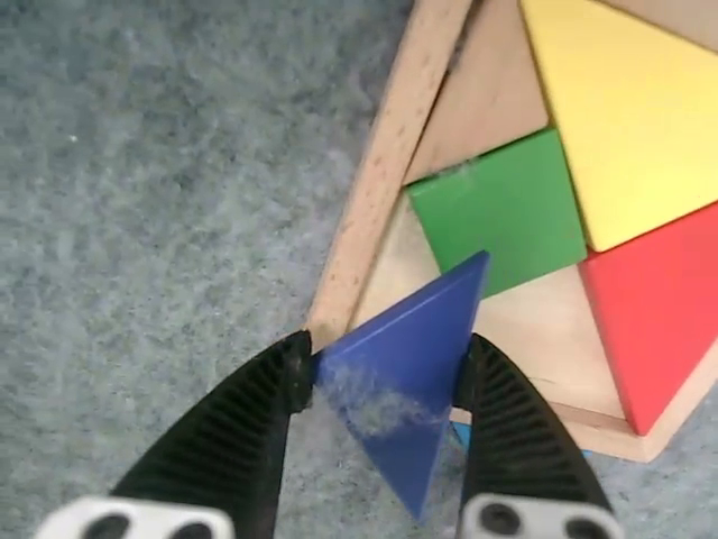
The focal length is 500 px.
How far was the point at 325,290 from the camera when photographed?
0.129 metres

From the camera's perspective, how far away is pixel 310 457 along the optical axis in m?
0.165

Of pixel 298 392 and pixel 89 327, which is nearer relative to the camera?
pixel 298 392

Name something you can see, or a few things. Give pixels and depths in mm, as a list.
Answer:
- blue triangle [410, 364]: 124 mm
- yellow triangle [623, 101]: 113 mm
- green square [505, 215]: 123 mm

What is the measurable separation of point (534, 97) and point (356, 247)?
5.3 cm

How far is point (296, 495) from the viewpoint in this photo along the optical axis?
6.76 inches

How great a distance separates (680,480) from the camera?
0.184 meters

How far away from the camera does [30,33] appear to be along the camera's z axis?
10.6cm

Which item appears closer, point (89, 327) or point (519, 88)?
point (519, 88)

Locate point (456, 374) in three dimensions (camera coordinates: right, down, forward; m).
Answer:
(0.022, 0.026, 0.126)

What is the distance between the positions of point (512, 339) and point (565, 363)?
0.066 ft

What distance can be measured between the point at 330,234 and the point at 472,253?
37 mm

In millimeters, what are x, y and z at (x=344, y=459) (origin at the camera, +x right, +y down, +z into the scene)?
(-8, 62, 167)

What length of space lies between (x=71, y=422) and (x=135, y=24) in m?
0.113

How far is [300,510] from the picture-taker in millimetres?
175

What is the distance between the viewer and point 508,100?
0.111 m

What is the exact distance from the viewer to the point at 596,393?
160 millimetres
